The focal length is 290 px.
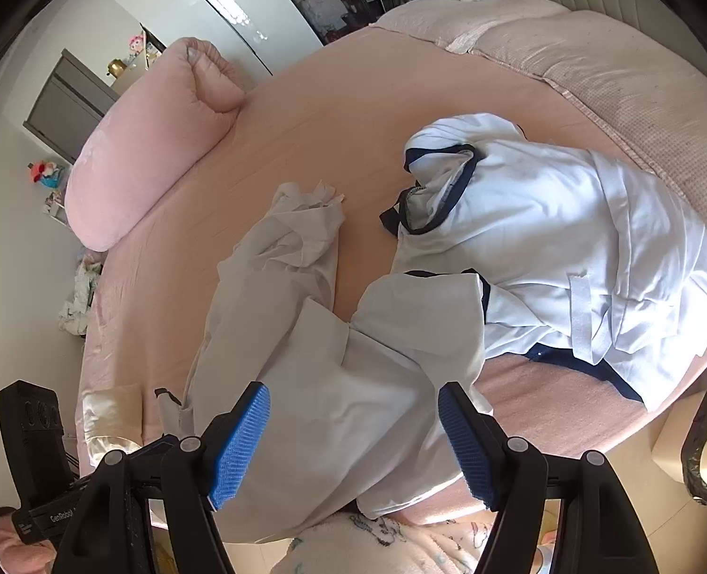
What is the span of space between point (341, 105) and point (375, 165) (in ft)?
0.869

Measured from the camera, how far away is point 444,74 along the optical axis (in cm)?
43.8

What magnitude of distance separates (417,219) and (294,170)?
29.5 centimetres

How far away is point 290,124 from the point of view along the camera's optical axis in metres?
0.588

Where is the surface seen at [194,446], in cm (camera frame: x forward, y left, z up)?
(6.8, 4.8, -4.6)

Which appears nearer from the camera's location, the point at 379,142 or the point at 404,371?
the point at 404,371

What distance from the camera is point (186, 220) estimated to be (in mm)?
616

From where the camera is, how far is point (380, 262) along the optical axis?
0.300 m

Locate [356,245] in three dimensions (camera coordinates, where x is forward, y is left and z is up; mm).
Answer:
(326, -3, 46)

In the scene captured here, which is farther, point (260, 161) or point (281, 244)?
point (260, 161)

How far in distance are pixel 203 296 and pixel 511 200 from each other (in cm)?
43.9

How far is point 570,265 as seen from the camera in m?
0.163

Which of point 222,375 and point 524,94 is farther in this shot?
point 524,94

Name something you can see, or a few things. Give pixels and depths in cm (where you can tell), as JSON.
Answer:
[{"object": "quilted beige cover", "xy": [616, 66]}, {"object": "pink pillow", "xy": [154, 156], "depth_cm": 69.2}]

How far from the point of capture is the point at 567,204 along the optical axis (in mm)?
178

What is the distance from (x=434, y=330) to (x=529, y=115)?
0.365m

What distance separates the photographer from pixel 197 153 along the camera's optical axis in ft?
2.558

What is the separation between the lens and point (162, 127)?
63.1 centimetres
